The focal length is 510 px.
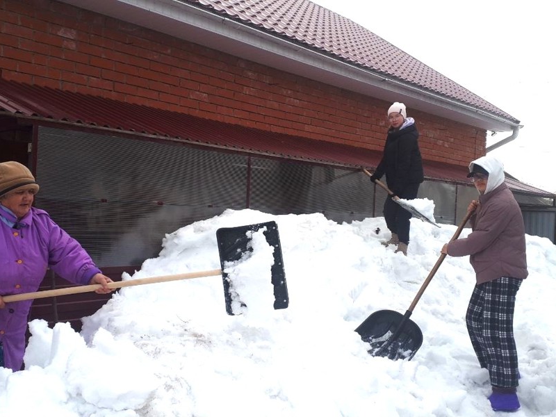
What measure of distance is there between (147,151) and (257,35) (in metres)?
2.35

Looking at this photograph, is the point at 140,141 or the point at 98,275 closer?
the point at 98,275

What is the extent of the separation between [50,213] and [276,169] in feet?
9.91

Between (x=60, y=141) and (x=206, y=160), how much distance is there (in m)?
1.66

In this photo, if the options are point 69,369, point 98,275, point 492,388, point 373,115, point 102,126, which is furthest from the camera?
point 373,115

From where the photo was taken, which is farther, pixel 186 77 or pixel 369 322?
pixel 186 77

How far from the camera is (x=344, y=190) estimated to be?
7758 mm

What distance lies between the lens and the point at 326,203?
7.48 m

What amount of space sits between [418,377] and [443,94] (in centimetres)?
700

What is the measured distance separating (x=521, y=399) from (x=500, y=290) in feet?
2.78

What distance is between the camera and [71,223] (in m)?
4.62

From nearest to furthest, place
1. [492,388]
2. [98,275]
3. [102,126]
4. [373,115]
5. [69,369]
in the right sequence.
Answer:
[69,369], [98,275], [492,388], [102,126], [373,115]

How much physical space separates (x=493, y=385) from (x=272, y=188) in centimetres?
372

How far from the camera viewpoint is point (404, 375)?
12.5ft

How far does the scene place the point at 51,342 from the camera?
293 centimetres

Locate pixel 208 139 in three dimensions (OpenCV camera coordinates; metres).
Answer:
(-0.75, -0.75, 5.58)

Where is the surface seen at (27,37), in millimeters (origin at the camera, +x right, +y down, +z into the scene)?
(-2548, -1743, 5230)

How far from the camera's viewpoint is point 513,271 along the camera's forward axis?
3742 mm

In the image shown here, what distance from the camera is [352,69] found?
8.02m

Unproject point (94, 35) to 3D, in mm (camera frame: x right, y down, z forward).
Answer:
(-2044, -1935, 5738)

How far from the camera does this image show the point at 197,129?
5871mm

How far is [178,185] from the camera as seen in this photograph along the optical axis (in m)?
5.53

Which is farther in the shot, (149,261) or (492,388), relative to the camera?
(149,261)
